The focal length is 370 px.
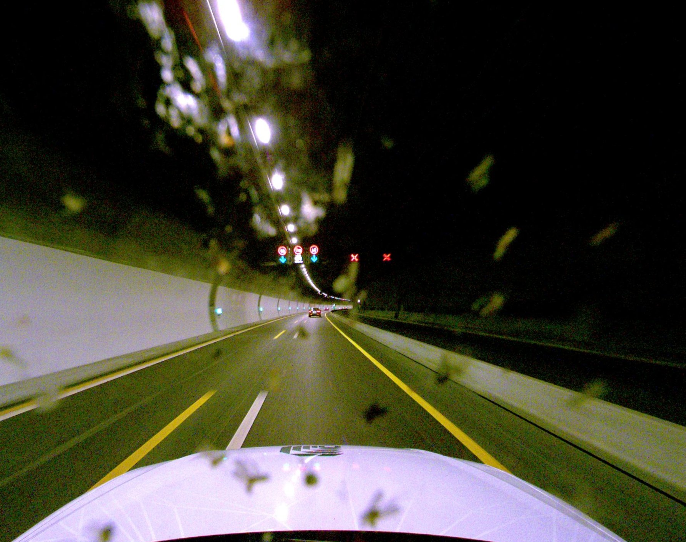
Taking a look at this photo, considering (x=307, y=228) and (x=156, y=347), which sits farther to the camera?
(x=307, y=228)

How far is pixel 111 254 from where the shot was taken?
36.2ft

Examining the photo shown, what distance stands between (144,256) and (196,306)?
7.62 meters

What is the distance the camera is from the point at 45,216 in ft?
26.0

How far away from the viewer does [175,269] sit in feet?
53.3

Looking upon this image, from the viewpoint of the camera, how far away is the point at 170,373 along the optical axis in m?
8.36

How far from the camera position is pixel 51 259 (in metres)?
8.49

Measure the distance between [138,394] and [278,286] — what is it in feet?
159

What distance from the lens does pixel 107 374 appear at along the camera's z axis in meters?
7.97

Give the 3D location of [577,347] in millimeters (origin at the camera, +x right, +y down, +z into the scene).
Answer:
(7679, 2554, 13071)

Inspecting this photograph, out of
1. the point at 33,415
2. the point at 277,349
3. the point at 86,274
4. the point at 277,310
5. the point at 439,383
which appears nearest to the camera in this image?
the point at 33,415

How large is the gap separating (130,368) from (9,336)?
2.59 meters

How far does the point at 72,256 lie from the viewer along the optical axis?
30.3 feet

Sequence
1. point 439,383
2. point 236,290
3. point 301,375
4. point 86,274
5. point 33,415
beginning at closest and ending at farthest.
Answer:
1. point 33,415
2. point 439,383
3. point 301,375
4. point 86,274
5. point 236,290

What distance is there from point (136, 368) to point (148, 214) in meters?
5.37

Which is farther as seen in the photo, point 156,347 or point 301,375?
point 156,347

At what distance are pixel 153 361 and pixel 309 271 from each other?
54.7 meters

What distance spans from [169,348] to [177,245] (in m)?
4.48

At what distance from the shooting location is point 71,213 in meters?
8.65

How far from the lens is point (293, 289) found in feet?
241

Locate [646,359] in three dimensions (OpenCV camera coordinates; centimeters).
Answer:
(786, 233, 1048)

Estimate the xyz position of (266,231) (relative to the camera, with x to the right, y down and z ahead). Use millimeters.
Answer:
(-5327, -2657, 25295)

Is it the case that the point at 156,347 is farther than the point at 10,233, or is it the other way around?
the point at 156,347
